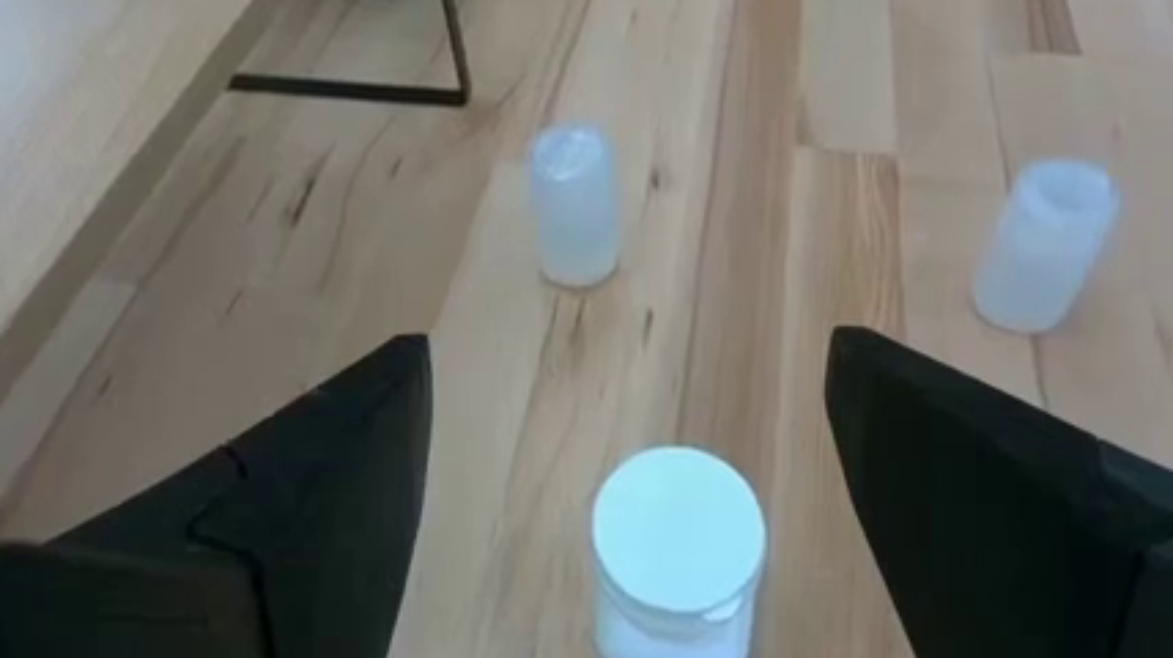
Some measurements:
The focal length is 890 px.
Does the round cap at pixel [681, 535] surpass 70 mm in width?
no

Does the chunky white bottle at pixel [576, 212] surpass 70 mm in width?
no

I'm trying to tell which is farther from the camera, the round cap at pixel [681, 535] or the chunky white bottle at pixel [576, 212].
The chunky white bottle, it's more distant.

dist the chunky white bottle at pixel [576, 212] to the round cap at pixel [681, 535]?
Close to 14.8 cm.

